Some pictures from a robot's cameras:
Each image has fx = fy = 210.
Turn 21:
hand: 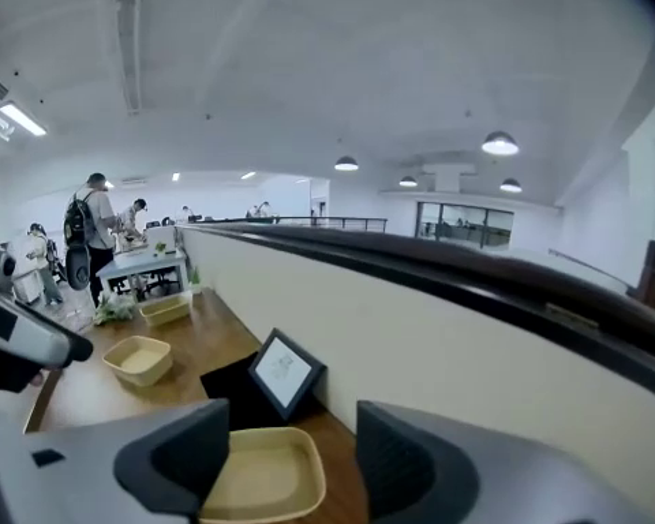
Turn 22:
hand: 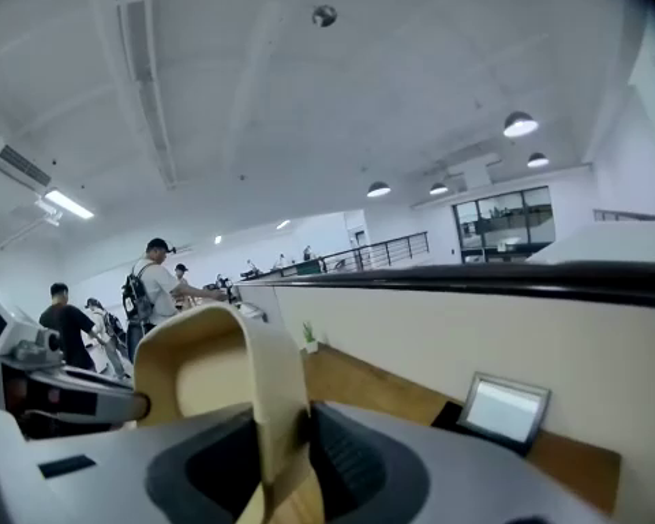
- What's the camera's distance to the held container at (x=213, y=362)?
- Approximately 12.4cm
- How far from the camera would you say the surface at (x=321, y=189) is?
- Approximately 463.7cm
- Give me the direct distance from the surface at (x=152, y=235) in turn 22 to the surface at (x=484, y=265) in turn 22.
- Approximately 473.8cm
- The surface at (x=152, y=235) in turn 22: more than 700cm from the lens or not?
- No
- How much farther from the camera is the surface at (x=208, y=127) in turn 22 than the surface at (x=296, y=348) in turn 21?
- 222.9cm
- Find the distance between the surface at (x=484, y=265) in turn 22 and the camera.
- Approximately 38.9cm
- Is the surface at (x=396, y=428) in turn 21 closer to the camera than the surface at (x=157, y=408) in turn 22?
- Yes
